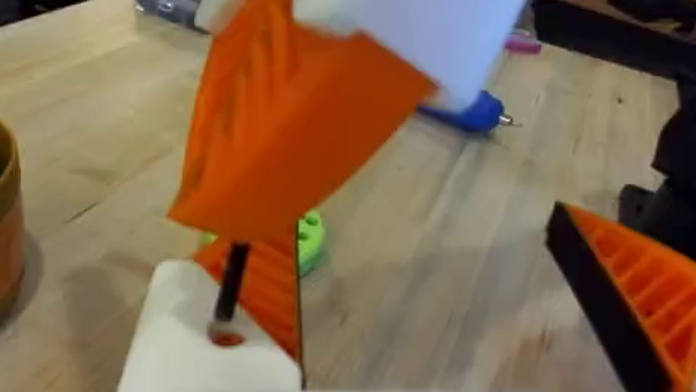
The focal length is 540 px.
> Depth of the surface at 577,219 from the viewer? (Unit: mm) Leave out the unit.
163
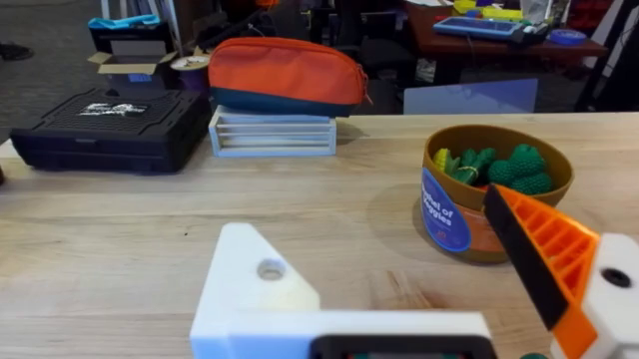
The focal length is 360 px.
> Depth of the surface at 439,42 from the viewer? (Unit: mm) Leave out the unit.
1385
